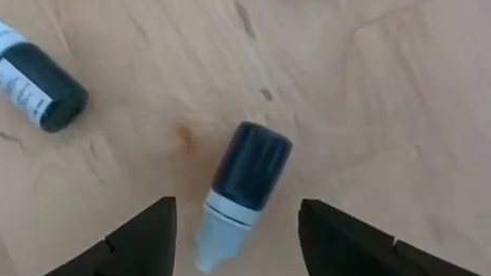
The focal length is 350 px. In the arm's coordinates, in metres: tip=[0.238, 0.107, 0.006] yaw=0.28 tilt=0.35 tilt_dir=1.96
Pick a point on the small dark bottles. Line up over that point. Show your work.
Small dark bottles: pixel (245, 185)
Spot straight below the gripper: (236, 209)
Gap right in the picture ≈ 0.003 m
Gap up in the picture ≈ 0.007 m
Picture right, in the arm's axes = (cos(yaw), sin(yaw)) = (cos(0.28), sin(0.28)) = (0.961, 0.276)
Picture up, in the arm's axes = (-sin(yaw), cos(yaw)) = (-0.276, 0.961)
Move = gap right × picture right + gap up × picture up = 0.003 × (0.961, 0.276) + 0.007 × (-0.276, 0.961) = (0.001, 0.008) m
New position = tip + move = (0.238, 0.107) + (0.001, 0.008) = (0.239, 0.115) m
Length of the move = √(0.001² + 0.008²) = 0.008 m
Lined up before moving (within 0.02 m)? 0.008 < 0.02, so yes
